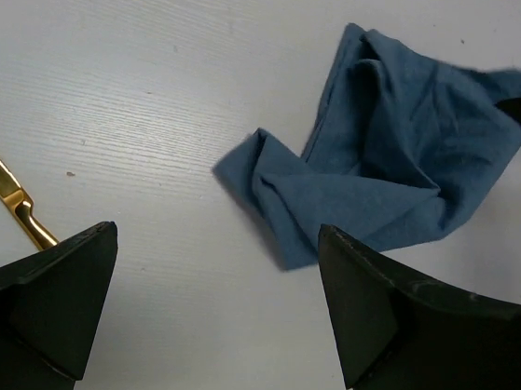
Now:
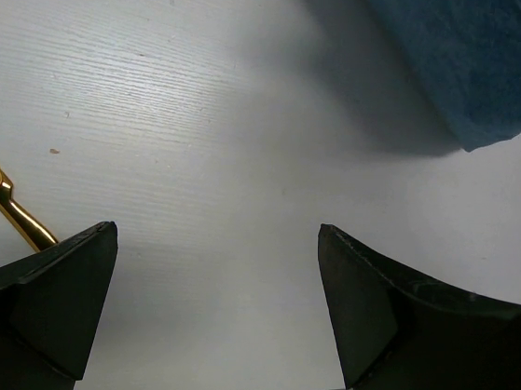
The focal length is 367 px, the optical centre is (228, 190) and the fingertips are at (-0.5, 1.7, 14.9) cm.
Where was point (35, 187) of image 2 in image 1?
[53, 206]
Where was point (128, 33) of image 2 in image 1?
[137, 75]
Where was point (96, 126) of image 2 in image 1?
[108, 152]
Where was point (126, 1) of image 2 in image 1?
[136, 48]
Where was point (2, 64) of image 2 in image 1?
[29, 99]
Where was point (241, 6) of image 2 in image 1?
[235, 53]
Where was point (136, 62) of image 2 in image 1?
[144, 99]
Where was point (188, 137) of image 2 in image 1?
[188, 163]
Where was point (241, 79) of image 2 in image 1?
[235, 114]
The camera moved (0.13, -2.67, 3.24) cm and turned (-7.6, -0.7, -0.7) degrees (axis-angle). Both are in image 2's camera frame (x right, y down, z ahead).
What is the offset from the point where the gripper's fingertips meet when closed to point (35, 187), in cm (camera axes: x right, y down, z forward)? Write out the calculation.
Match in image 1: (53, 206)
Lens distortion: small
Without the rotation = (53, 206) rotated by (7.6, 0.7, 0.7) degrees = (58, 155)
Parallax in y = 155 − 187 = -32 px
Pixels from centre = 155 − 190 = -35 px
Depth = (focal length × move down − pixels from centre × move ahead) ÷ parallax = (367 × (-2.67) − (-35) × 3.24) ÷ (-32) = (-979.89 − (-113.4)) ÷ (-32) = -866.49 ÷ (-32) = 27.1 cm
Right of the camera ≈ -14.4 cm
Down from the camera ≈ -0.2 cm
From the fingertips = (right, down, depth) − fingertips = (-14.4, -0.2, 27.1) − (-0.5, 1.7, 14.9) = (-13.9, -1.9, 12.2) cm
Between the fingers? no
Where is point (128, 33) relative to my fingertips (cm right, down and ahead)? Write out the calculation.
Match in image 1: (137, 75)
Lens distortion: small
Without the rotation = (137, 75) rotated by (7.6, 0.7, 0.7) degrees = (139, 18)
Parallax in y = 18 − 33 = -15 px
Pixels from centre = 18 − 190 = -172 px
Depth = (focal length × move down − pixels from centre × move ahead) ÷ parallax = (367 × (-2.67) − (-172) × 3.24) ÷ (-15) = (-979.89 − (-557.28)) ÷ (-15) = -422.61 ÷ (-15) = 28.2 cm
Right of the camera ≈ -7.8 cm
Down from the camera ≈ -12.2 cm
From the fingertips = (right, down, depth) − fingertips = (-7.8, -12.2, 28.2) − (-0.5, 1.7, 14.9) = (-7.3, -13.9, 13.3) cm
Between the fingers? no
